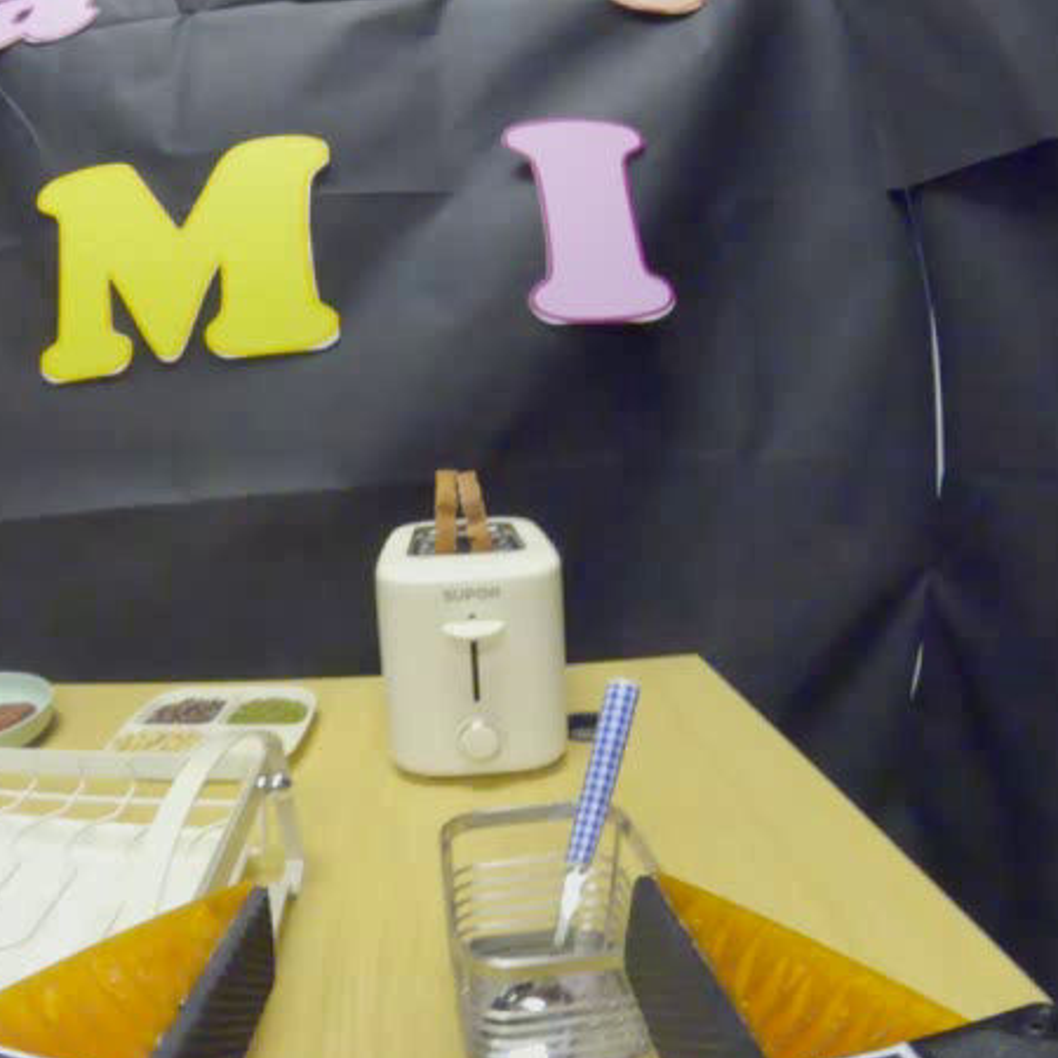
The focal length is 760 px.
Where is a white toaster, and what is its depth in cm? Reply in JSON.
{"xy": [461, 600], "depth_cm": 48.4}
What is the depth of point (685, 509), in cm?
80.4
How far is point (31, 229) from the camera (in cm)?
67.6
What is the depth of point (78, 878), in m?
0.36
